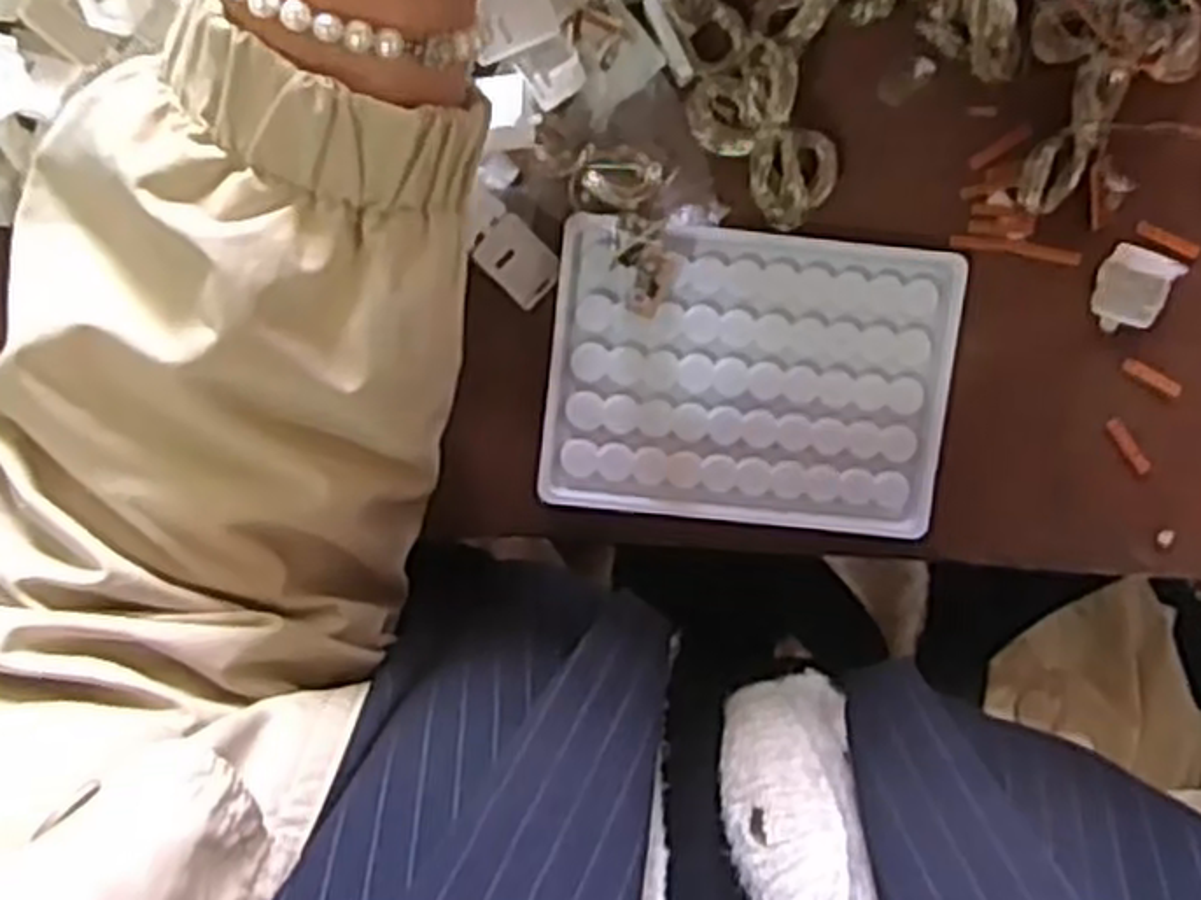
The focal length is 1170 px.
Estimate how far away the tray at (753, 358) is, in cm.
38.6
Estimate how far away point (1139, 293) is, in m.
0.380
